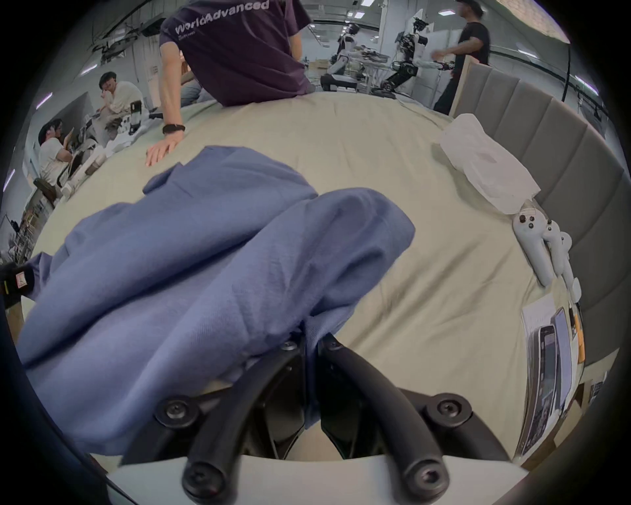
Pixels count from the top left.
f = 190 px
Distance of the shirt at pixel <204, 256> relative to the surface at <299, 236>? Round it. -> 3 inches
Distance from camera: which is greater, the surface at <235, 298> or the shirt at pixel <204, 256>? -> The shirt at pixel <204, 256>
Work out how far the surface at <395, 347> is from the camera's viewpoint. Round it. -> 4 inches
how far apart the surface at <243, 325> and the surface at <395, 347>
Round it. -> 4 inches
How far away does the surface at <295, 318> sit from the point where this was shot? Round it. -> 4 inches
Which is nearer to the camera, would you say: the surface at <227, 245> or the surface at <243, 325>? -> The surface at <243, 325>
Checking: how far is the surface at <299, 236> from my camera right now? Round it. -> 4 inches
